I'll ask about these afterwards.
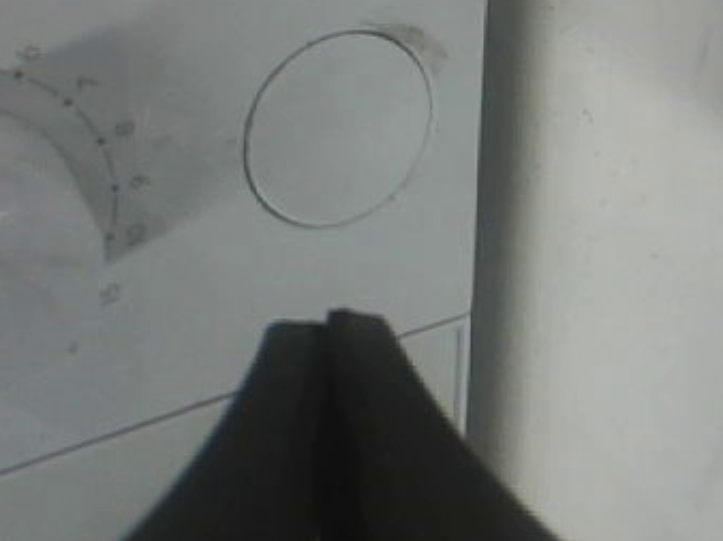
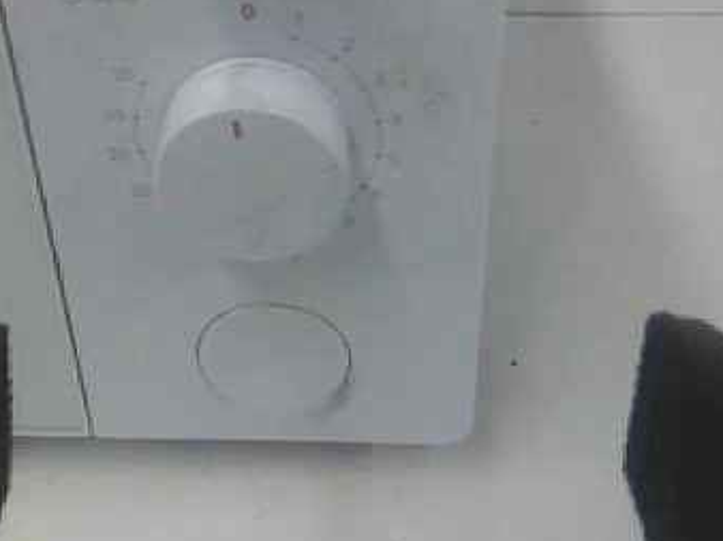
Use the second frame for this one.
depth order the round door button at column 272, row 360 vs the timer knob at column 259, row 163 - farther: round door button
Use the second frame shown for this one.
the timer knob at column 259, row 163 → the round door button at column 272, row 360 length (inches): 2.7
